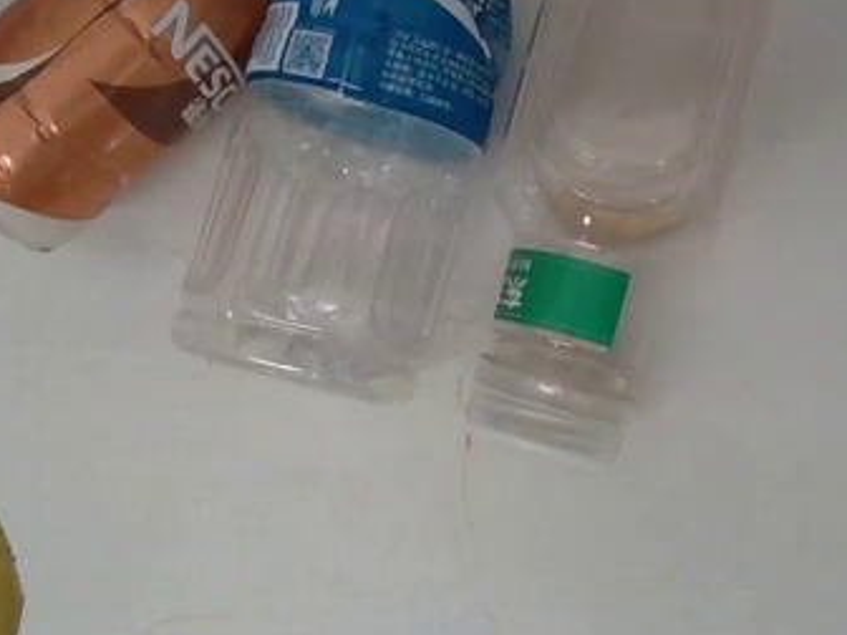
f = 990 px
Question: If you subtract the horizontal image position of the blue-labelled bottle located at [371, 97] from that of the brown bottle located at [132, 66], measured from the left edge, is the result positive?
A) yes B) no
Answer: B)

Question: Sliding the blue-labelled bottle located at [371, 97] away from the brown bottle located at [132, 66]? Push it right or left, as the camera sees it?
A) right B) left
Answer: A)

